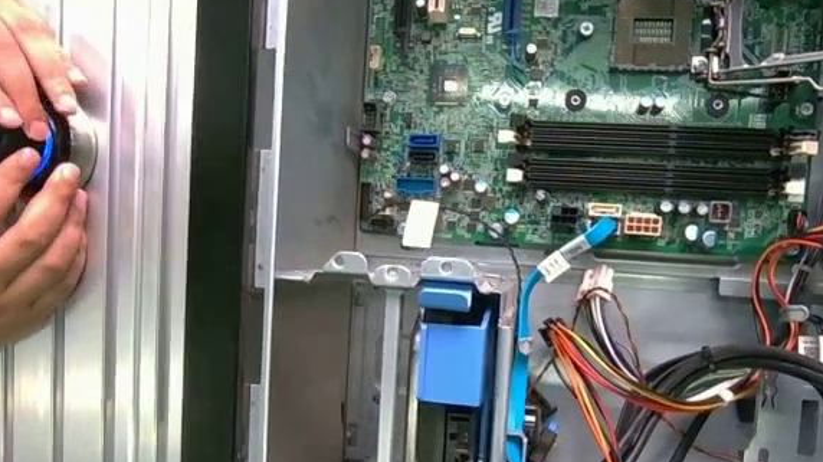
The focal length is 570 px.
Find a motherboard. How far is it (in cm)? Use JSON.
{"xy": [560, 82], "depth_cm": 31.4}
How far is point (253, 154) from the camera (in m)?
0.181
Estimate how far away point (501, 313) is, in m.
0.198
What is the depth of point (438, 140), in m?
0.319
